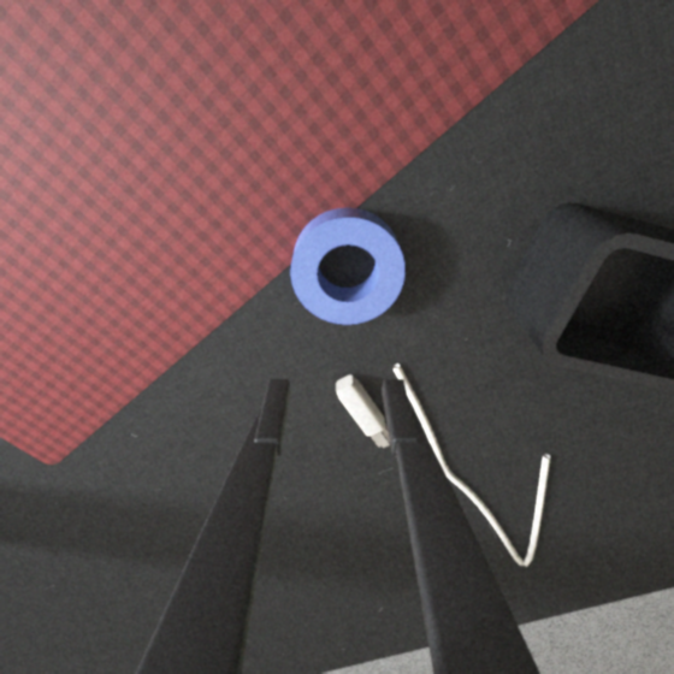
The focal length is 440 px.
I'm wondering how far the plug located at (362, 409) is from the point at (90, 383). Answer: Best guess: 176 millimeters.
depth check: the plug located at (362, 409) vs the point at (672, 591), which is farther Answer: The point at (672, 591).
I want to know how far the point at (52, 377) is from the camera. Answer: About 283 millimeters.
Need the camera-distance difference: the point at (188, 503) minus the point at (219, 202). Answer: 118 millimeters, approximately.
